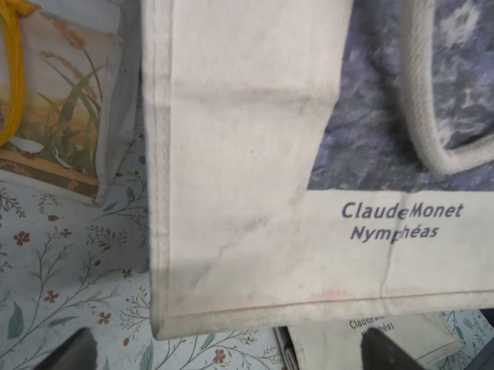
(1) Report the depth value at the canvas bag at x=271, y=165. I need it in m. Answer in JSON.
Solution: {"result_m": 0.133}
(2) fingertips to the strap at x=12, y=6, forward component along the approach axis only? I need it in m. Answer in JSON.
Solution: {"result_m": 0.176}
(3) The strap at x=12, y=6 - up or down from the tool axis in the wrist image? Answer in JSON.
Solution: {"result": "up"}
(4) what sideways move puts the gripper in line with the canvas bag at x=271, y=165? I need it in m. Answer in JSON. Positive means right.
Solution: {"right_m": 0.022}
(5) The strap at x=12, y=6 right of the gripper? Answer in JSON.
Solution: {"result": false}
